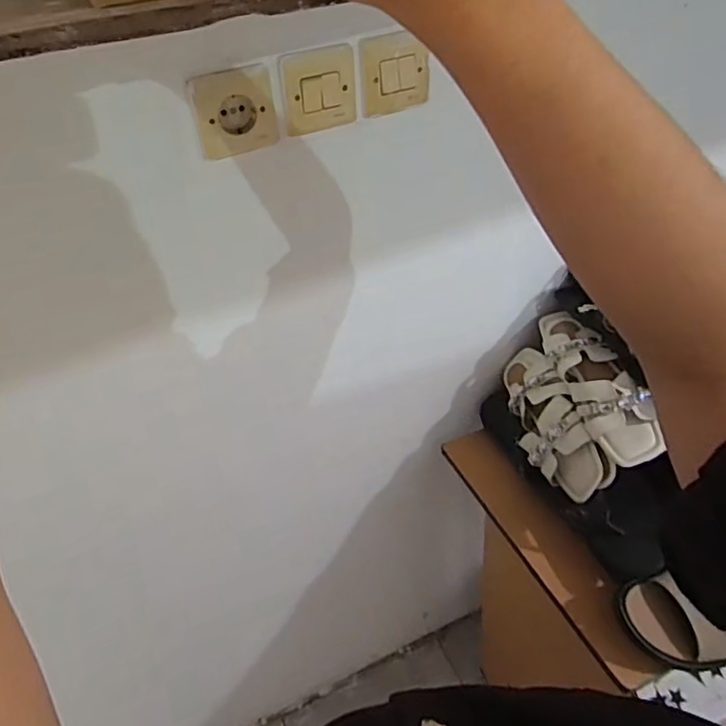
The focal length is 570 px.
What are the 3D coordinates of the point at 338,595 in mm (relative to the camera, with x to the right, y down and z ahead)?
(-65, 522, 1361)

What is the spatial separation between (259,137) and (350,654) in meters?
1.227

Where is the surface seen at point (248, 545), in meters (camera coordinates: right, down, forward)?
(-0.277, 0.421, 1.366)

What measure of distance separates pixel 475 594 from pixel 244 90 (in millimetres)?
1154

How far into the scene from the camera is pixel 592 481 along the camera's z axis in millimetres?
787

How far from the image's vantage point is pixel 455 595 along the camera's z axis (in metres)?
1.331

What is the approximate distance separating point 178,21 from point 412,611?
135.9cm

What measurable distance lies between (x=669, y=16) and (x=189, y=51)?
663mm

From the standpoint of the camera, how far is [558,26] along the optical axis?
20.6 centimetres

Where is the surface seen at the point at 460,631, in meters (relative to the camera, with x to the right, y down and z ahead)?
(0.221, 0.622, 1.433)

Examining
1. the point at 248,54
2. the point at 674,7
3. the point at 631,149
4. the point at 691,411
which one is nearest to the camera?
the point at 631,149

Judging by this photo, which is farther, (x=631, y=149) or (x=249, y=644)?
(x=249, y=644)

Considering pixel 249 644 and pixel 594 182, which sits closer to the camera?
pixel 594 182

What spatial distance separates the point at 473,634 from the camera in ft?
4.642

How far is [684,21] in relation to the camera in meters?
0.756

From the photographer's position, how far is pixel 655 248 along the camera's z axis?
0.239 m

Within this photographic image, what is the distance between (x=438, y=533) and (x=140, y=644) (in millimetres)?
695

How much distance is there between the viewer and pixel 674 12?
2.487ft

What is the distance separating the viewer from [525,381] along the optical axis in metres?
0.903

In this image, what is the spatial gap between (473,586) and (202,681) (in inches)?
24.99

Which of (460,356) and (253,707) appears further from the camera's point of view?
(253,707)

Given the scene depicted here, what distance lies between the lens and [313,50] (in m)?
0.524

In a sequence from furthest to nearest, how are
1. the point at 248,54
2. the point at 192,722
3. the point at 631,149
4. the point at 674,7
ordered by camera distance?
1. the point at 192,722
2. the point at 674,7
3. the point at 248,54
4. the point at 631,149
